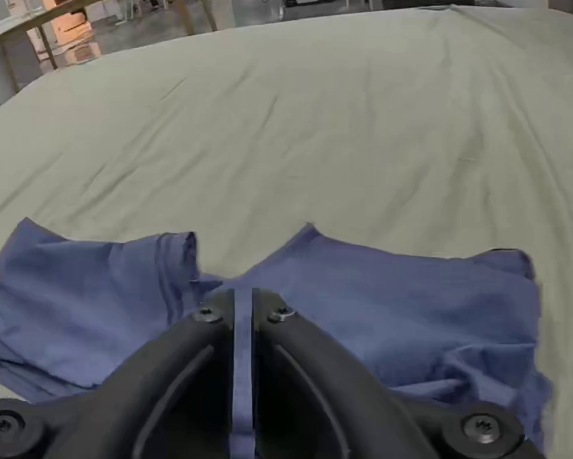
How much distance separates the camera from point (229, 283)? Give it in cm. Use a full sentence.
=> The depth of point (229, 283) is 24.6 cm.
Now determine: point (9, 138) or point (305, 151), which is farther from the camera? Use a full sentence.
=> As for point (9, 138) and point (305, 151), the farther away is point (9, 138).
Point (408, 264) — depth? Give it in cm. Use a full sentence.
=> From where the picture was taken, point (408, 264) is about 24.6 cm away.
I'd like to know the distance between point (10, 213) and point (229, 283). Give it in cm. Tell me briefly.
=> Straight-line distance, point (10, 213) to point (229, 283): 36.0 cm.
From this vantage point, how far off is point (10, 213)? Give it in cm. Use a full sentence.
=> Measured from the camera, point (10, 213) is 36.0 cm away.
Distance from point (9, 138) to point (305, 151)? Give it in cm. Use a full sentence.
=> distance from point (305, 151) to point (9, 138) is roughly 71.9 cm
Point (453, 263) is how far from the camera? Give it in cm. Use a full sentence.
=> The camera is separated from point (453, 263) by 23.8 cm.
